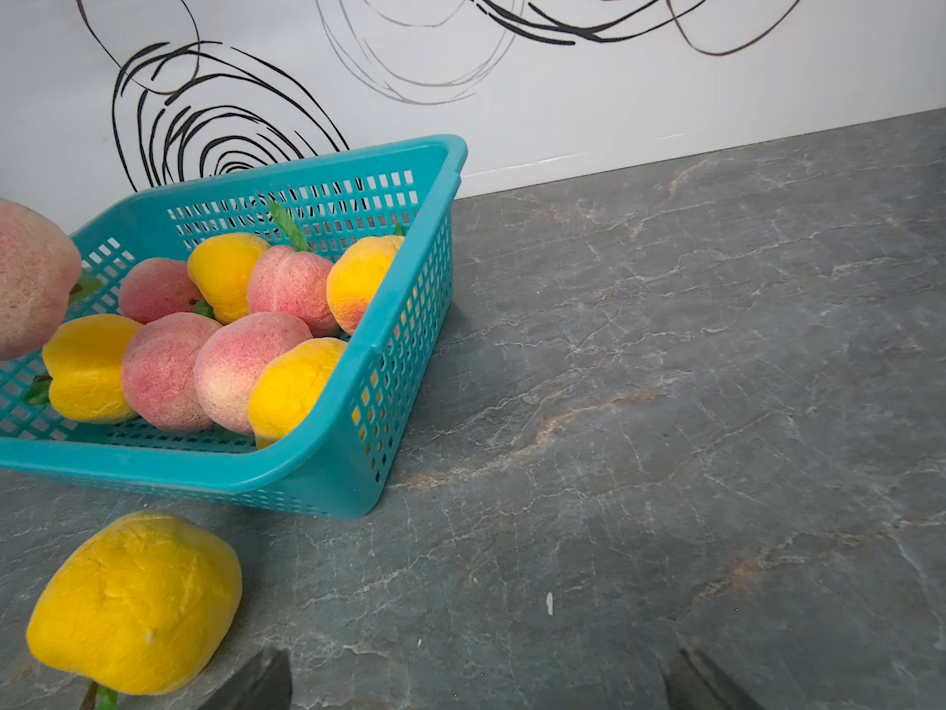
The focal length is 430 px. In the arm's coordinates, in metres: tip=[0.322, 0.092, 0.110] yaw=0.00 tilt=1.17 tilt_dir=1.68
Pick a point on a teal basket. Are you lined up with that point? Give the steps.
Teal basket: pixel (400, 186)
Spot straight below the gripper: (563, 689)
Error right in the image ≈ -0.082 m
Error up in the image ≈ 0.292 m
Image right, in the arm's axes = (cos(yaw), sin(yaw)) = (cos(0.00), sin(0.00)) = (1.000, 0.000)
Image up, in the arm's axes = (-sin(yaw), cos(yaw)) = (0.000, 1.000)
Move = error right × image right + error up × image up = -0.082 × (1.000, 0.000) + 0.292 × (0.000, 1.000) = (-0.082, 0.292) m
Goal = tip + move = (0.322, 0.092) + (-0.082, 0.292) = (0.240, 0.384) m
Length of the move = √((-0.082)² + 0.292²) = 0.303 m
Lined up (within 0.02 m)? 0.303 ≥ 0.02, so no
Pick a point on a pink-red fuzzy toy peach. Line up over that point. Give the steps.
Pink-red fuzzy toy peach: pixel (232, 358)
Spot straight below the gripper: (563, 689)
Error right in the image ≈ -0.171 m
Error up in the image ≈ 0.150 m
Image right, in the arm's axes = (cos(yaw), sin(yaw)) = (cos(0.00), sin(0.00)) = (1.000, 0.000)
Image up, in the arm's axes = (-sin(yaw), cos(yaw)) = (0.000, 1.000)
Move = error right × image right + error up × image up = -0.171 × (1.000, 0.000) + 0.150 × (0.000, 1.000) = (-0.171, 0.150) m
Goal = tip + move = (0.322, 0.092) + (-0.171, 0.150) = (0.151, 0.242) m
Length of the move = √((-0.171)² + 0.150²) = 0.227 m
Lined up already (within 0.02 m)? 0.227 ≥ 0.02, so no
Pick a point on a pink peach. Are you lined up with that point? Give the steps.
Pink peach: pixel (159, 291)
Spot straight below the gripper: (563, 689)
Error right in the image ≈ -0.294 m
Error up in the image ≈ 0.254 m
Image right, in the arm's axes = (cos(yaw), sin(yaw)) = (cos(0.00), sin(0.00)) = (1.000, 0.000)
Image up, in the arm's axes = (-sin(yaw), cos(yaw)) = (0.000, 1.000)
Move = error right × image right + error up × image up = -0.294 × (1.000, 0.000) + 0.254 × (0.000, 1.000) = (-0.294, 0.254) m
Goal = tip + move = (0.322, 0.092) + (-0.294, 0.254) = (0.028, 0.346) m
Length of the move = √((-0.294)² + 0.254²) = 0.389 m
Lined up (within 0.02 m)? 0.389 ≥ 0.02, so no
